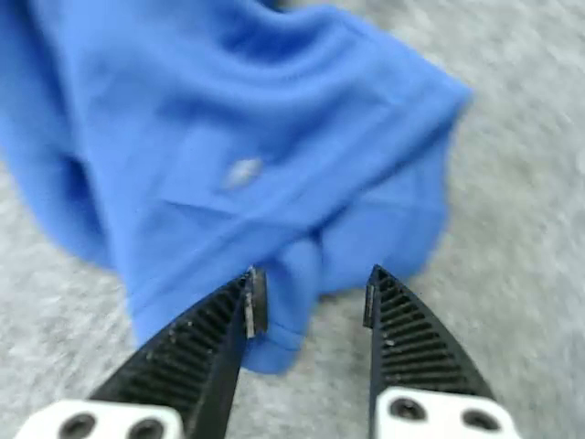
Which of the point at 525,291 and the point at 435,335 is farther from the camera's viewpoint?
the point at 525,291

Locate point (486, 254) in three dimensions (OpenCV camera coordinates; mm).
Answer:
(74, 15, 150)

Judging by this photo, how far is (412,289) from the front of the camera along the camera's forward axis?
148 millimetres

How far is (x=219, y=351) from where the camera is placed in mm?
95

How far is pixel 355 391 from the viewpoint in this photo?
145 millimetres

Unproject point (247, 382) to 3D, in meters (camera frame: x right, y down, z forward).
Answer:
(-0.012, 0.057, 0.142)

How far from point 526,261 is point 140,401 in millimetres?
137

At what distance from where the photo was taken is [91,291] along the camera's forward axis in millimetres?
137

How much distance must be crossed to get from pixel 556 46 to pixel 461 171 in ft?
0.200

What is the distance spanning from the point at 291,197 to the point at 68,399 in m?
0.100

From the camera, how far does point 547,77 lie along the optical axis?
15.4 centimetres

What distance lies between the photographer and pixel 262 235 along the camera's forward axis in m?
0.121

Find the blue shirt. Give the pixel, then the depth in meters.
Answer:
(302,101), 0.116 meters

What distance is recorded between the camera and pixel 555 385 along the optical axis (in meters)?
0.153

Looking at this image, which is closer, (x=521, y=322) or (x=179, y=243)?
(x=179, y=243)

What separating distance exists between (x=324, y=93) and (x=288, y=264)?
5.1 cm

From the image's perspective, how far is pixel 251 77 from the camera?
0.115 meters
